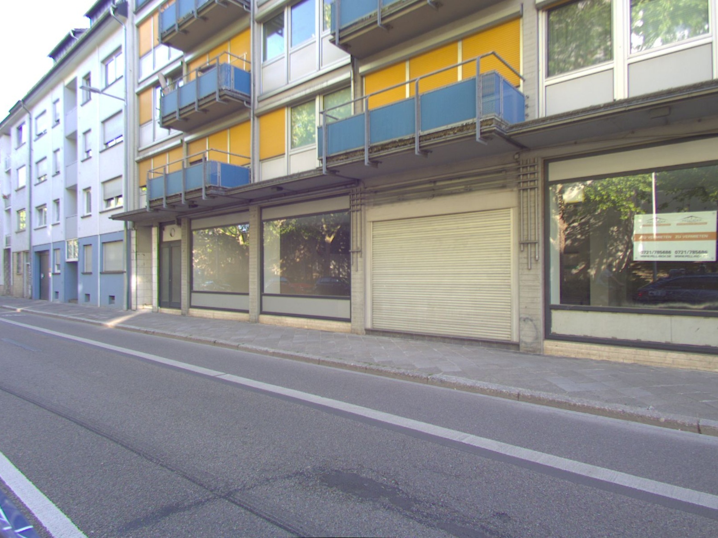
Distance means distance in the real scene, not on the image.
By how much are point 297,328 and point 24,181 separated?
28.6 m

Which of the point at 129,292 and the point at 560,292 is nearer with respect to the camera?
the point at 560,292

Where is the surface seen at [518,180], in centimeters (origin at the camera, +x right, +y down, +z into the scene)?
(284, -155, 811)

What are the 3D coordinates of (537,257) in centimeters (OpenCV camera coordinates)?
(311, -20, 793)

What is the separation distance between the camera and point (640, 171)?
7039mm

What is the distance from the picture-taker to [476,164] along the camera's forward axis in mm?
8642

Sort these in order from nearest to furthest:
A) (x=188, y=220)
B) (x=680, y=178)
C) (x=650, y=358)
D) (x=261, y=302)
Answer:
(x=650, y=358)
(x=680, y=178)
(x=261, y=302)
(x=188, y=220)

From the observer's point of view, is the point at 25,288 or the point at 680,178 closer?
the point at 680,178

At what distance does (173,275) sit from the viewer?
16238mm

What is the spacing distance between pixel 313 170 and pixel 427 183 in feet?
8.63

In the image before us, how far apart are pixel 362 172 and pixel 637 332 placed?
228 inches

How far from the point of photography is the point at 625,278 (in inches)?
547

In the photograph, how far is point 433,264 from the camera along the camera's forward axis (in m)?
9.39

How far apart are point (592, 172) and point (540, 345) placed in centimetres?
295

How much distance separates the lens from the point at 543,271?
7.91 m

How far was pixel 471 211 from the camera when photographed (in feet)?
29.0

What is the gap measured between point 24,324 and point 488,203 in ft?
52.9

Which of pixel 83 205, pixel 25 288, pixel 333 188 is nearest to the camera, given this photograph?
pixel 333 188

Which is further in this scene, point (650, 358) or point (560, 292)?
point (560, 292)

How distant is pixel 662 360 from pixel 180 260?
1438 centimetres

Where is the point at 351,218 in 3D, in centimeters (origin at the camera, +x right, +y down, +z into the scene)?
(-23, -137, 1245)

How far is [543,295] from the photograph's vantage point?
25.9 ft

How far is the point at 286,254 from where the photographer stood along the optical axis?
753 inches
